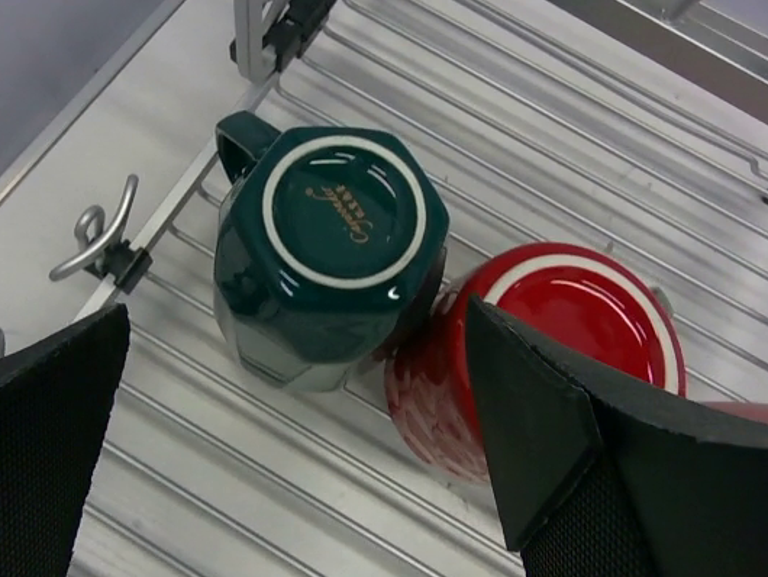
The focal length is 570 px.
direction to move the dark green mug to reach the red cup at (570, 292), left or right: right
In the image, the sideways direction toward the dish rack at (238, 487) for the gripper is left.
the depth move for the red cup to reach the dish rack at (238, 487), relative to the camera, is farther
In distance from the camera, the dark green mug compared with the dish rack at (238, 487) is closer.
